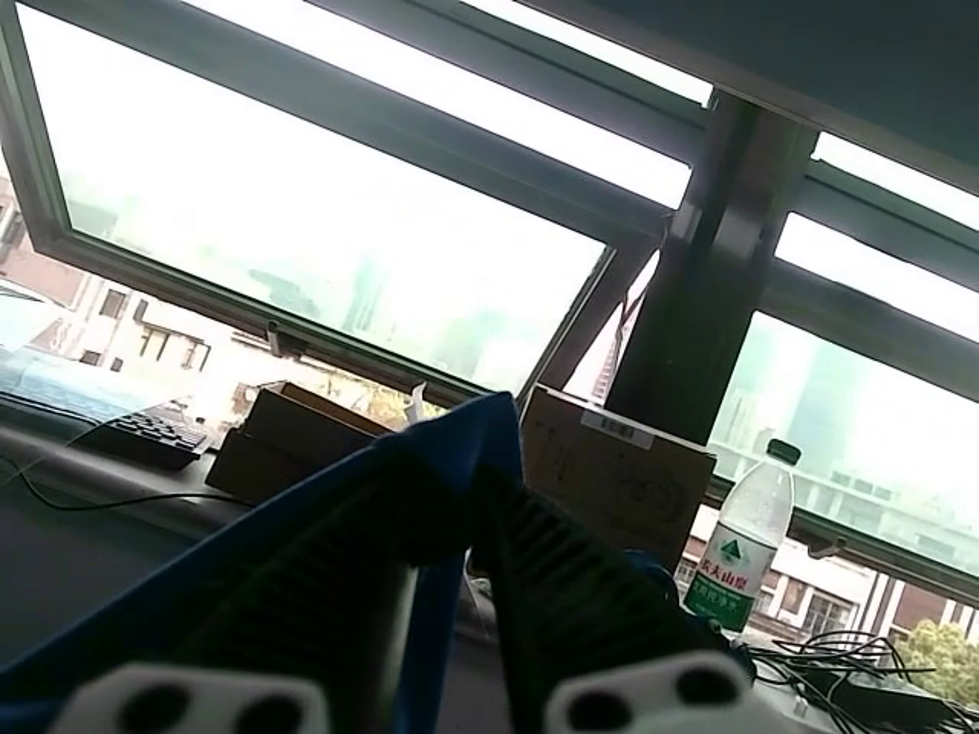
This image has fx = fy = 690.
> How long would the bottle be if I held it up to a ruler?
~0.196 m.
